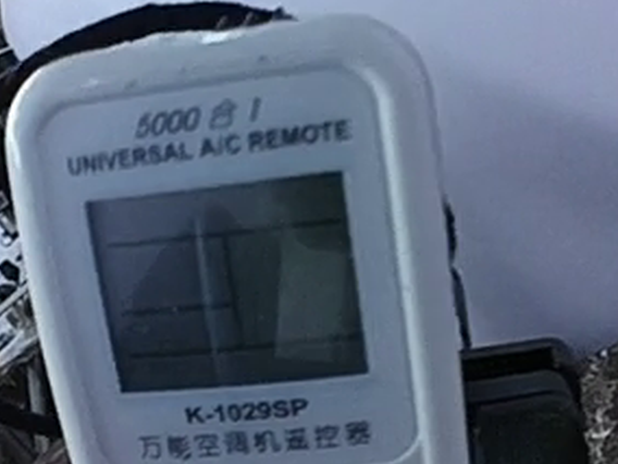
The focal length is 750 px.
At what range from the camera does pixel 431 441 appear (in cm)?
8.3

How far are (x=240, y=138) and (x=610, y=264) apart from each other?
688 millimetres

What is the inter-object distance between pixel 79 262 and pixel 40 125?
16 millimetres

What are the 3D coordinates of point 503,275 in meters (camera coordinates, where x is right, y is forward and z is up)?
(0.198, 0.744, -0.046)

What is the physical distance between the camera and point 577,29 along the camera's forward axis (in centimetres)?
61.4

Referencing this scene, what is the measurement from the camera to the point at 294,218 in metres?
0.080

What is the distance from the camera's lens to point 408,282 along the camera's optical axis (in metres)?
0.080

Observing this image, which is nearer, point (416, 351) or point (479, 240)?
point (416, 351)

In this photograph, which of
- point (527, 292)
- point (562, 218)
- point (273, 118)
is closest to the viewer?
point (273, 118)

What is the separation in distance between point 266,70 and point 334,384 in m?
0.035

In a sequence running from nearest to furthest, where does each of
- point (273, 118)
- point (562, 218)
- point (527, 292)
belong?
1. point (273, 118)
2. point (562, 218)
3. point (527, 292)

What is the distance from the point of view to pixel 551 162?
673mm

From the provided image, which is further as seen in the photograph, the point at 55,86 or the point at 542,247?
the point at 542,247

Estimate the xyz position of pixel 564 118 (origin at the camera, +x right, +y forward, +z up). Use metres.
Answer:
(0.234, 0.651, 0.102)

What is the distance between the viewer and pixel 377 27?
7.7cm

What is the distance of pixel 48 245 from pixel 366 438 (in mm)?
43

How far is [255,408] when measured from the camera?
0.276ft

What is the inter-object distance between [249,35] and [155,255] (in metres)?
0.026

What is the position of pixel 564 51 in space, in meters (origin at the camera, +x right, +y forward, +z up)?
(0.228, 0.625, 0.160)

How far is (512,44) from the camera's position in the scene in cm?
63.7

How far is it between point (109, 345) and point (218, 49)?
1.42 inches

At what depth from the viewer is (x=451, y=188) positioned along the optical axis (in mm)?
718
